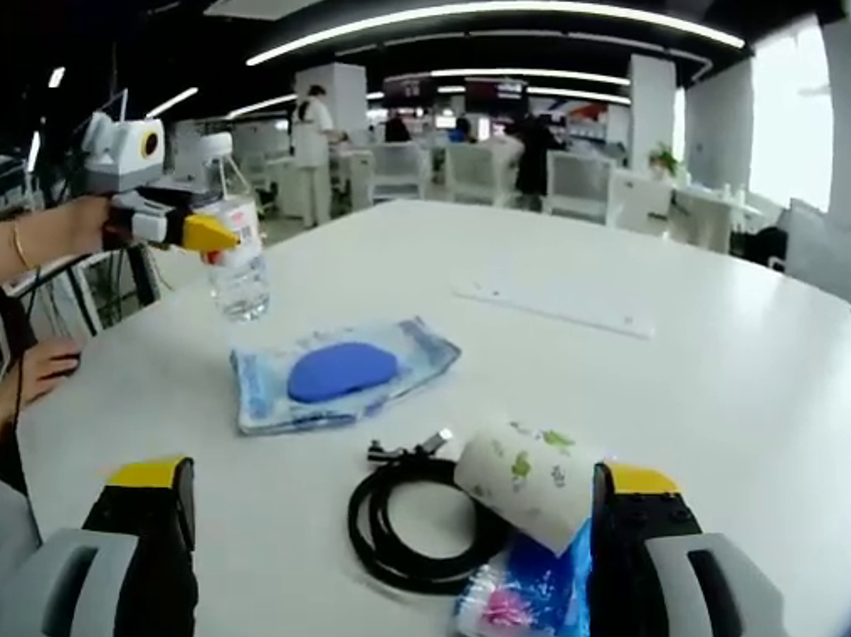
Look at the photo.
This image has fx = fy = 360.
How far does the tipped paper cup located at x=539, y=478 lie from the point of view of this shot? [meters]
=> Around 0.157 m.
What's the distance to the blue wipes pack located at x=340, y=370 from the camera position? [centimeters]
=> Around 34.4 cm.
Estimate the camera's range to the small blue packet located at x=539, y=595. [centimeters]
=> Around 13.6 cm.
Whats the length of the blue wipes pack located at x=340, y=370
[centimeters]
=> Around 20.3 cm.
